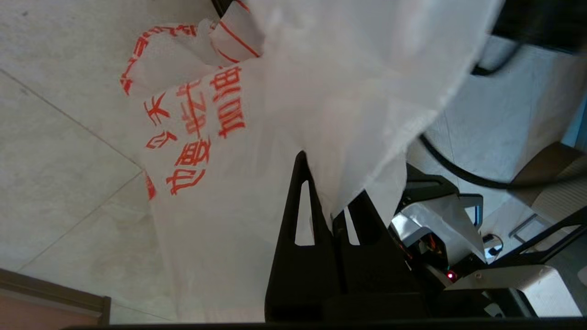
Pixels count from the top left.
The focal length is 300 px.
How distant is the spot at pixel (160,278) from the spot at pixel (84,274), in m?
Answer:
0.159 m
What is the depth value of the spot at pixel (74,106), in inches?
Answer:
18.0 in
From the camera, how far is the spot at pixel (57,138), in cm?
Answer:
47.0 cm
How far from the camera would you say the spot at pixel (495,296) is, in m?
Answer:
0.375 m
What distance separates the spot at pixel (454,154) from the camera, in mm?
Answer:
959 mm
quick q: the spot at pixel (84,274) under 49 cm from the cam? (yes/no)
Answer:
no
